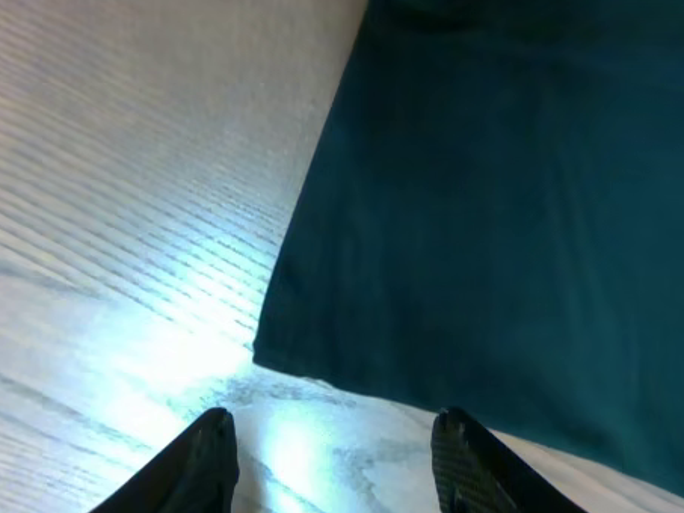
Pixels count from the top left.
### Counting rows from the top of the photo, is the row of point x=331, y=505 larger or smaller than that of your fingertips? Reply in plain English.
The row number is larger for point x=331, y=505.

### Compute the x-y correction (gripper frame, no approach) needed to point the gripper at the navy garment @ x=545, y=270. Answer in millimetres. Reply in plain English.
In gripper coordinates, pointing the fingers straight at the navy garment @ x=545, y=270 calls for a shift of 107 mm right and 42 mm down.

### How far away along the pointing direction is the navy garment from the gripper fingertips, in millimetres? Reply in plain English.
Looks like 150 mm.

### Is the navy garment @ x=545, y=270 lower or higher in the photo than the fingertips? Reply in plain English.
The navy garment @ x=545, y=270 is higher in the photo.

